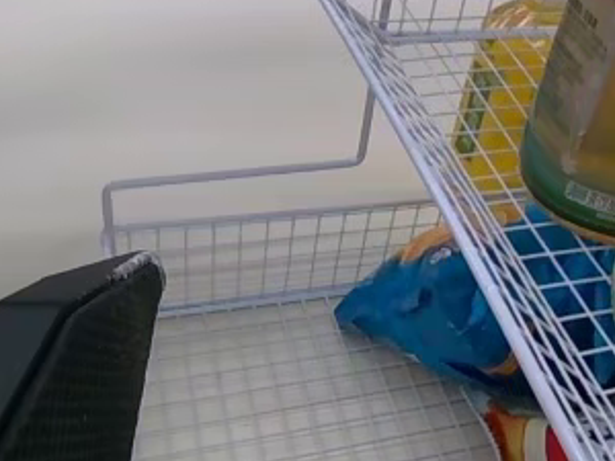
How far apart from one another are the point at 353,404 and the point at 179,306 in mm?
99

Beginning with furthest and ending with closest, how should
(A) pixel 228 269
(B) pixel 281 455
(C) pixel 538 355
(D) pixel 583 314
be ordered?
(A) pixel 228 269, (B) pixel 281 455, (D) pixel 583 314, (C) pixel 538 355

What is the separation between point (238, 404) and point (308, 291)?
7.3cm

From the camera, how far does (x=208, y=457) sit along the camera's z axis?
1.088 feet

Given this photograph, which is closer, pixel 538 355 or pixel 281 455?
pixel 538 355

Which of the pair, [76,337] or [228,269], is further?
[228,269]

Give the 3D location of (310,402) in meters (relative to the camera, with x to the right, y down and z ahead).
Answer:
(0.002, 0.075, 0.353)

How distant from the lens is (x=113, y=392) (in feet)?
0.282

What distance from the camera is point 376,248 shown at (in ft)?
1.396

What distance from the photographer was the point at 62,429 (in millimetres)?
73

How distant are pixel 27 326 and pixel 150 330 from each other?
0.026 metres

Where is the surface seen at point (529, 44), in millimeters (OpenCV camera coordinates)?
(105, -88, 369)

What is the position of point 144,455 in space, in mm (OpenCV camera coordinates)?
(-65, 90, 332)

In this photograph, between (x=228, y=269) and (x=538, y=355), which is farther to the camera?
(x=228, y=269)

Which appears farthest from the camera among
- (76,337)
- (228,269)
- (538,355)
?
(228,269)

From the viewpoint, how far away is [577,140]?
21.3 centimetres

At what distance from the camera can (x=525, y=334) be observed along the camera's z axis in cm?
16.5

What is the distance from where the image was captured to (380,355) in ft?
1.228

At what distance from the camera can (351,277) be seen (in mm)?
410

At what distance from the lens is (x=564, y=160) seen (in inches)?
8.59

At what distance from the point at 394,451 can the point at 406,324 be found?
2.34 inches
